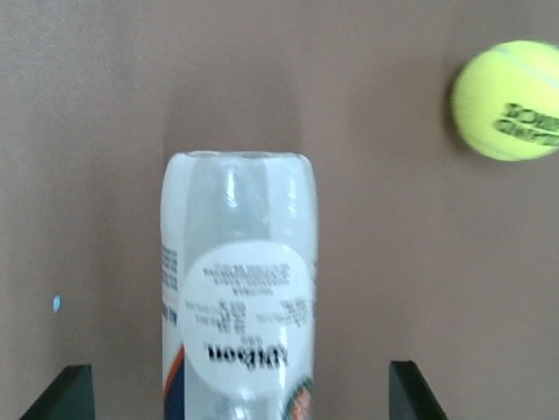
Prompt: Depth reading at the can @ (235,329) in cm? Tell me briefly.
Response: 21.7 cm or so.

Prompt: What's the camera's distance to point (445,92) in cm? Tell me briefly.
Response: About 31.1 cm.

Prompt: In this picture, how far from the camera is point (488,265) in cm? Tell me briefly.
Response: 34.3 cm, roughly.

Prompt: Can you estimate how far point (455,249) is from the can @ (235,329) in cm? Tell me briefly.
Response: Just about 17.9 cm.

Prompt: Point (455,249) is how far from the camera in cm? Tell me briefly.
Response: 33.3 cm from the camera.

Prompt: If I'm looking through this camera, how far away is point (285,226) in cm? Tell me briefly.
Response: 21.9 cm.

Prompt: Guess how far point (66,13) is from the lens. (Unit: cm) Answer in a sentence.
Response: That's 23.9 cm.

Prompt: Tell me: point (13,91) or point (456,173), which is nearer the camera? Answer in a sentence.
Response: Point (13,91) sits closer.

